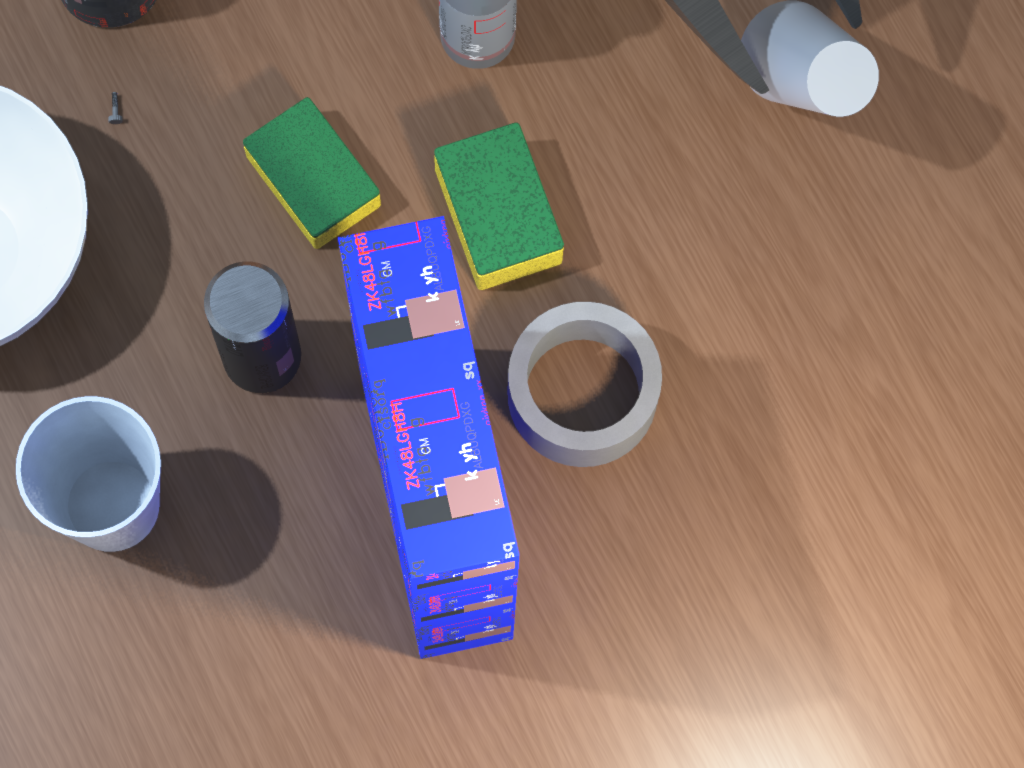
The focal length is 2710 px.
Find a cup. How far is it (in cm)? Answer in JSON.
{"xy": [91, 472], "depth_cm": 180.0}
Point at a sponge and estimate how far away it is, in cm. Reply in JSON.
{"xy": [498, 206], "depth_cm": 181.3}
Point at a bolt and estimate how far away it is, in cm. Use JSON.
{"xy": [115, 115], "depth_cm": 185.9}
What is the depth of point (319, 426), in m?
1.814
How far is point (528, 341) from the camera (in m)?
1.781
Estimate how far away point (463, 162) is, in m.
1.821
